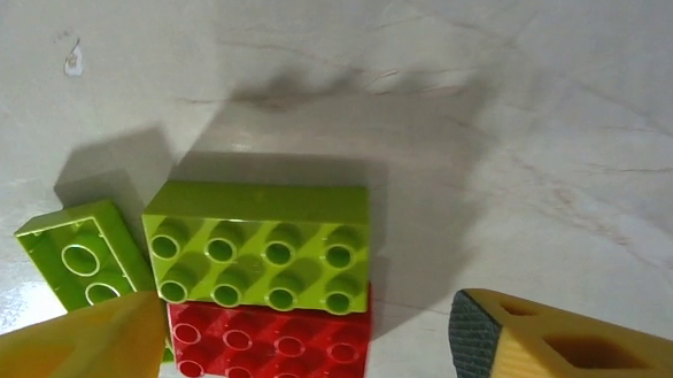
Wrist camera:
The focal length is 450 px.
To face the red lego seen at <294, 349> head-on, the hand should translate 3 mm to the left and 45 mm down.
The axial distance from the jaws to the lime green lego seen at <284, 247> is 32 mm.
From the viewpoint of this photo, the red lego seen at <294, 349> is 138 mm away.
